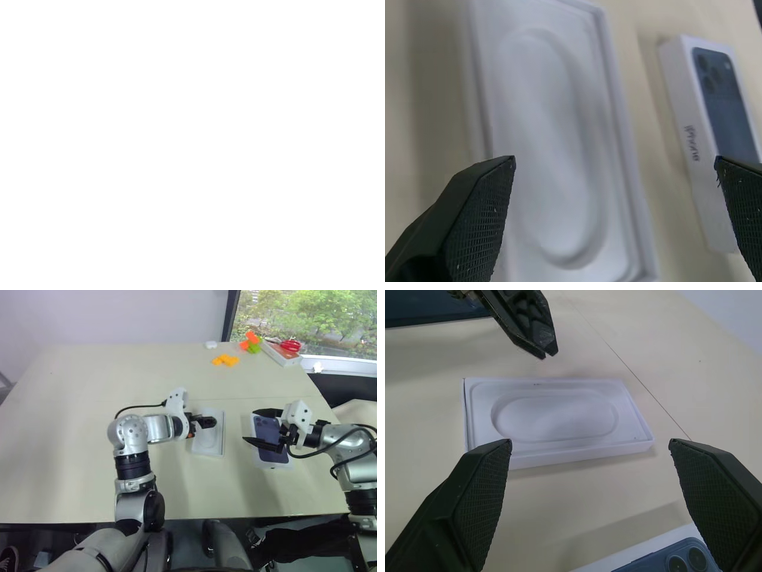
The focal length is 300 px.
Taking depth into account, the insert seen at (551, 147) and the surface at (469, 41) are 6.5 cm apart.
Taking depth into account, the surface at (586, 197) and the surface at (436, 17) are 11.7 cm apart.
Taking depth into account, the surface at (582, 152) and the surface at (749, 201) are 10.2 cm apart.
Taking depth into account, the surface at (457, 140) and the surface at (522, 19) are 7.7 cm apart.
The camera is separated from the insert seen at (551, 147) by 15.9 cm.
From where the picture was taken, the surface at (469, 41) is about 14.1 cm away.
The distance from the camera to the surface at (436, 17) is 14.2 cm.
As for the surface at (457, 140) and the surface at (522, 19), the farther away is the surface at (522, 19).
